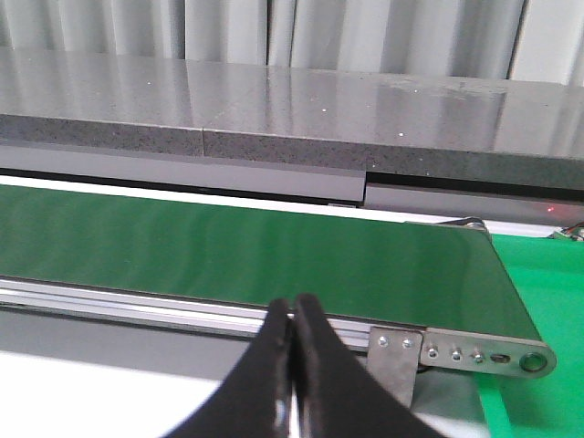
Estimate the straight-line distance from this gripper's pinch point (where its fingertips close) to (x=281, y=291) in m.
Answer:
0.212

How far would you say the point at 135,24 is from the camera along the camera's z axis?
4.112 feet

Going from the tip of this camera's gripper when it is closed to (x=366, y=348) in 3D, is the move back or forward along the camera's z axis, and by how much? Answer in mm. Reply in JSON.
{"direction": "forward", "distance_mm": 192}

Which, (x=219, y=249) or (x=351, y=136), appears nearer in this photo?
(x=219, y=249)

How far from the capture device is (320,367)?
80 mm

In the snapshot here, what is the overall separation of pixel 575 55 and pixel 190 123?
93.5 cm

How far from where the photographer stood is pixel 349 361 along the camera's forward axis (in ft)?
0.268

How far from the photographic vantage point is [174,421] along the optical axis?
309mm

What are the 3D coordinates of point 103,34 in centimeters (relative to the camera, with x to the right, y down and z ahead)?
(-53.4, -50.1, 130.4)

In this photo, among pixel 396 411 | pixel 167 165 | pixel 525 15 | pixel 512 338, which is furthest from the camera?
pixel 525 15

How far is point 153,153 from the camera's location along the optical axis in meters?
0.626

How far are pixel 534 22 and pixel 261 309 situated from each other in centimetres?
107.0

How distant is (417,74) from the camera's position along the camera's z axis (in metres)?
1.168

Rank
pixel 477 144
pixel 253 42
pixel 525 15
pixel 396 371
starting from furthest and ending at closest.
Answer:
pixel 253 42, pixel 525 15, pixel 477 144, pixel 396 371

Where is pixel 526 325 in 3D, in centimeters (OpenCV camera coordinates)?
(15.8, 7.7, 30.1)

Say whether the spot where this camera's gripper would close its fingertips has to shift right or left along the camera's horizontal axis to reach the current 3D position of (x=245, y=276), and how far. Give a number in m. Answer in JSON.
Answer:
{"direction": "left", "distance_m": 0.037}

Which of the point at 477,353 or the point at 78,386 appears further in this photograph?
the point at 78,386

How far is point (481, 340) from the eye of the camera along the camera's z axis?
11.36 inches

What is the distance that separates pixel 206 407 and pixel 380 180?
0.561m

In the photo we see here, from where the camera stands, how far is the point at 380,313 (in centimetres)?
30.7

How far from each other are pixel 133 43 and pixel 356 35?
61.9 cm

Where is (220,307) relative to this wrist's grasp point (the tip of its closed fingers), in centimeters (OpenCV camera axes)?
(-5.1, 3.7, 19.5)

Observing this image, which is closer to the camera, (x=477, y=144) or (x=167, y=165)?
(x=477, y=144)

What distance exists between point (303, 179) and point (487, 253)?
0.944ft

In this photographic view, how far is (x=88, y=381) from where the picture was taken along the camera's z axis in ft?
1.106

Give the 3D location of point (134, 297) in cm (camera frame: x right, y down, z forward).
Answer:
(-10.9, 6.2, 31.8)

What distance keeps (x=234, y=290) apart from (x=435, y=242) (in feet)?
0.614
